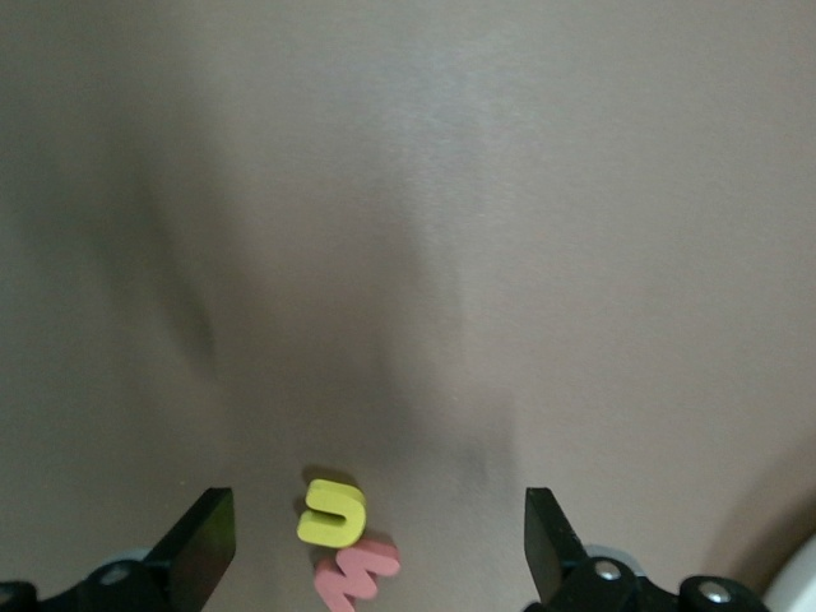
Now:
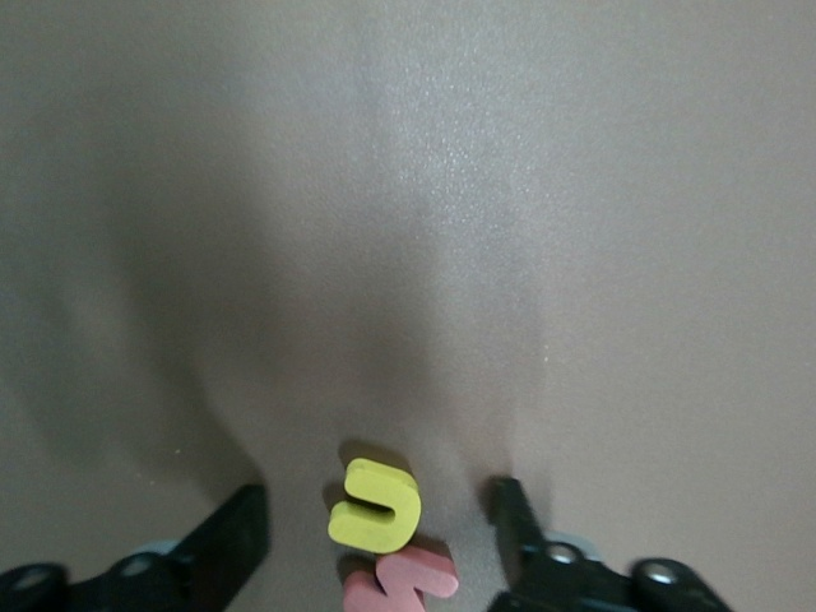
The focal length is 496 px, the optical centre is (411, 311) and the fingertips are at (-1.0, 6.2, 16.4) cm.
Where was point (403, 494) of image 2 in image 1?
[352, 505]
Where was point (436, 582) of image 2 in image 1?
[383, 565]
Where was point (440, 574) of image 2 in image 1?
[386, 559]
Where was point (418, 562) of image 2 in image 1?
[368, 551]
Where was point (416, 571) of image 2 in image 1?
[367, 558]
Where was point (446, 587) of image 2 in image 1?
[391, 568]
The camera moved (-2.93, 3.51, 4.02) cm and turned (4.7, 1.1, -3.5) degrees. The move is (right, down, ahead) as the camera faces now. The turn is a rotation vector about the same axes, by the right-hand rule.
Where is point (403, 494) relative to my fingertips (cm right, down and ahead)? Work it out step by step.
Same point in image 1: (352, 505)
Lens distortion: small
With the camera's turn undone = (352, 505) rotated by (-4.7, -1.1, 3.5) degrees = (327, 550)
Disparity in x = 327 - 403 = -76 px
Pixels from centre = 327 - 411 = -84 px
Depth = (focal length · move right - pixels from centre · move ahead) / disparity = (496 · (-2.93) - (-84) · 4.02) / (-76) = (-1453.28 - (-337.68)) / (-76) = -1115.6 / (-76) = 14.7 cm
Right of the camera = (x - centre x) · depth / focal length = (403 - 411) · 14.7 / 496 = -0.2 cm
Down from the camera = (y - centre y) · depth / focal length = (494 - 311) · 14.7 / 496 = 5.4 cm
Offset = (right, down, depth) - fingertips = (-0.2, 5.4, 14.7) - (-1.0, 6.2, 16.4) = (0.8, -0.8, -1.7) cm
Would closing now pinch that exact spot? yes
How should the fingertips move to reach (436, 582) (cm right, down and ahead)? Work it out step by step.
Same point in image 1: (383, 565)
Lens distortion: small
With the camera's turn undone = (383, 565) rotated by (-4.7, -1.1, 3.5) degrees = (354, 617)
Disparity in x = 354 - 436 = -82 px
Pixels from centre = 354 - 411 = -57 px
Depth = (focal length · move right - pixels from centre · move ahead) / disparity = (496 · (-2.93) - (-57) · 4.02) / (-82) = (-1453.28 - (-229.14)) / (-82) = -1224.14 / (-82) = 14.9 cm
Right of the camera = (x - centre x) · depth / focal length = (436 - 411) · 14.9 / 496 = 0.8 cm
Down from the camera = (y - centre y) · depth / focal length = (582 - 311) · 14.9 / 496 = 8.1 cm
Offset = (right, down, depth) - fingertips = (0.8, 8.1, 14.9) - (-1.0, 6.2, 16.4) = (1.8, 1.9, -1.5) cm
Would closing now pinch that exact spot? no
